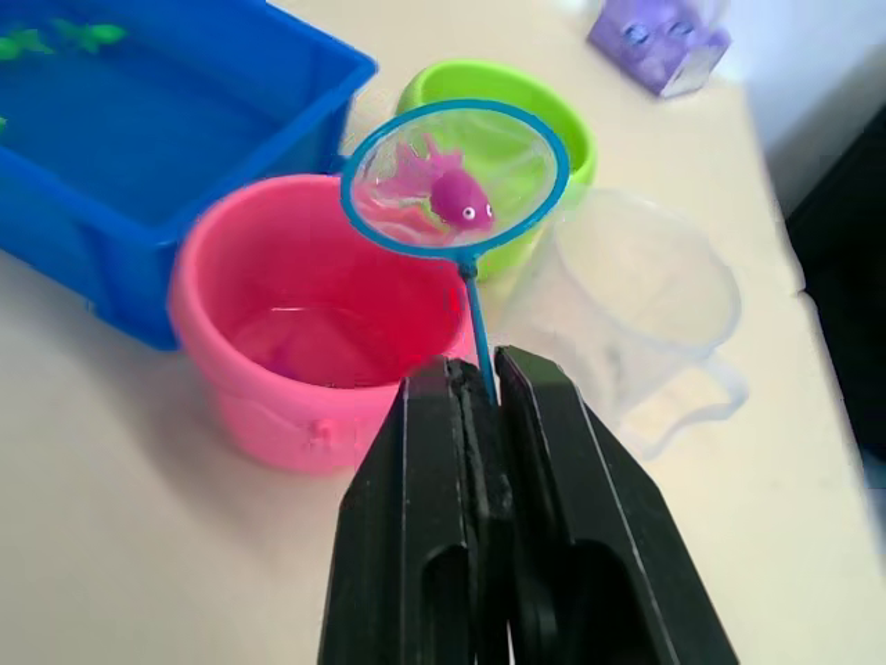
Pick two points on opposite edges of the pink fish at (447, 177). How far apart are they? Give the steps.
Actual span ≈ 2.3 cm
Opposite edges: (433, 209), (459, 151)
Span in pixels = sqrt((459 - 433)^2 + (209 - 151)^2) = 64 px
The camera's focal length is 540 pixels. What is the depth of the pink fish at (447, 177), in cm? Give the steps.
Depth = focal length * actual span / span in pixels = 540 * 2.3 / 64 = 19.4 cm
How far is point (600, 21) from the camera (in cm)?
58.9
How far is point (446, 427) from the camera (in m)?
0.067
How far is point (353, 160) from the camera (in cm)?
18.9
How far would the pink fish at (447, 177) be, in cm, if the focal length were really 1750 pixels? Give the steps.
Depth = focal length * actual span / span in pixels = 1750 * 2.3 / 64 = 62.9 cm
